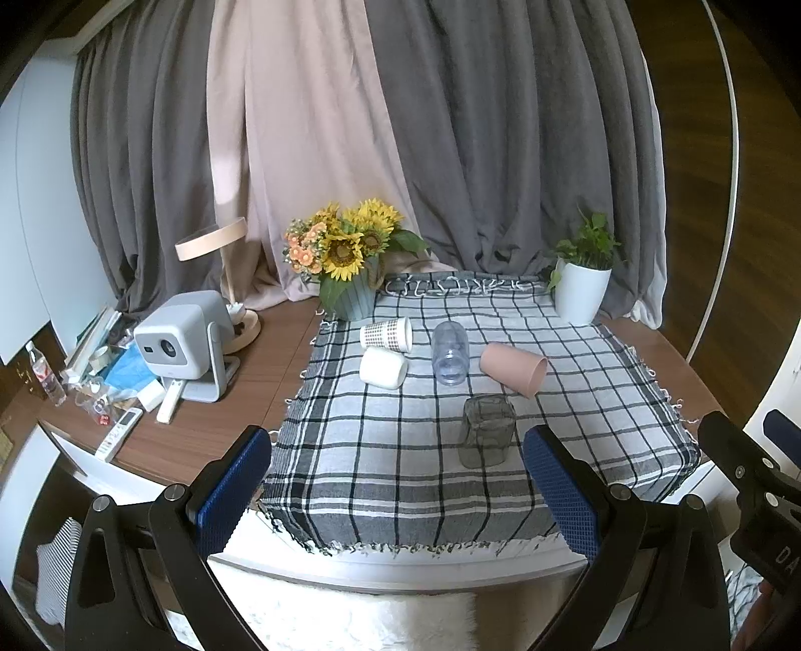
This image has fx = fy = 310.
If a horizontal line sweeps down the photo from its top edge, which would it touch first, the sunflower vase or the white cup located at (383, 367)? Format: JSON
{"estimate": "the sunflower vase"}

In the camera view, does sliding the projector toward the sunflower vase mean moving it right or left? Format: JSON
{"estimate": "right"}

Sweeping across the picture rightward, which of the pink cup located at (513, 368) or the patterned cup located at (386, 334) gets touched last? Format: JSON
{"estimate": "the pink cup"}

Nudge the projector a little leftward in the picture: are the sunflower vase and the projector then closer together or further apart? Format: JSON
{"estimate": "further apart"}

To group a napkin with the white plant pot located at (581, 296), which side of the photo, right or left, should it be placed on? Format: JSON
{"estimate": "right"}

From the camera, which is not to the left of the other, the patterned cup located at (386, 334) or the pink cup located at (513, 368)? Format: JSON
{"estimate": "the pink cup"}

